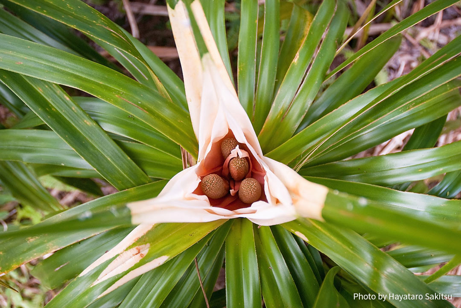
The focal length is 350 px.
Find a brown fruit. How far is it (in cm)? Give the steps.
Pixel: (214, 186)
Edge pixels: (201, 181), (229, 191)
Size in the image = sqrt((229 - 201)^2 + (191 - 181)^2) = 30 px
Actual size: about 3.0 cm
Depth = focal length * actual size / size in the image = 350 * 3.0 / 30 = 35.0 cm
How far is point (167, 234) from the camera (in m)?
0.352
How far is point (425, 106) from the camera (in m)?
0.406
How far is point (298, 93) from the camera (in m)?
0.430
